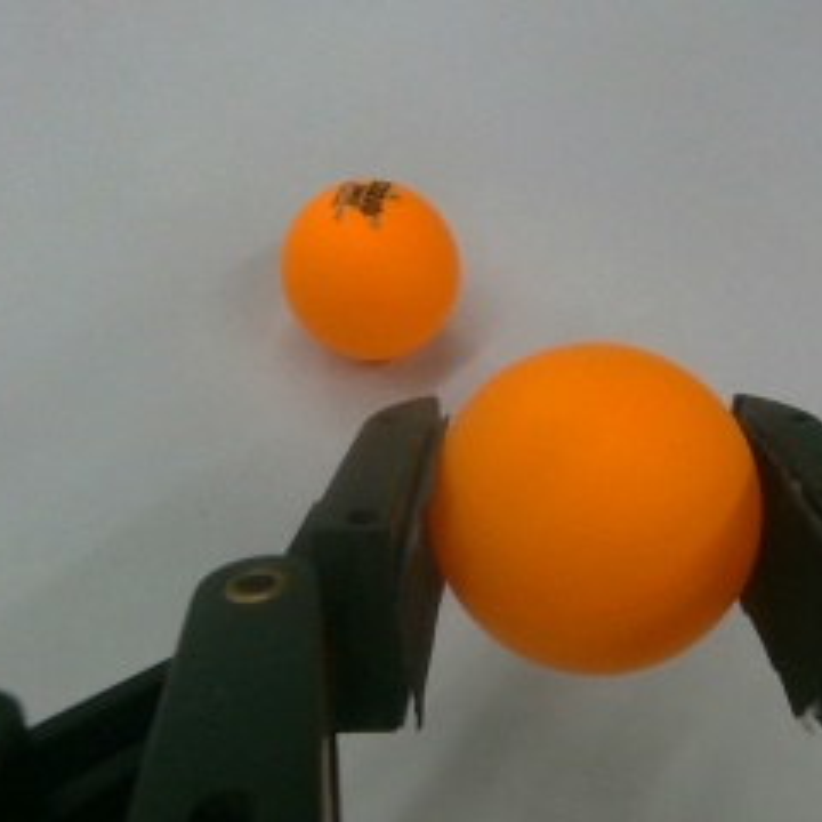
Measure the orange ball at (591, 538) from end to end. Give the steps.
Real size ≈ 3.4 cm
Edges: (567, 670), (628, 347)
Size in pixels = √((628 - 567)² + (670 - 347)²) = 329 px
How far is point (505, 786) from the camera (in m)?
0.137
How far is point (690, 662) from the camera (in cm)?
15.4
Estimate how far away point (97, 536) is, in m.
0.149
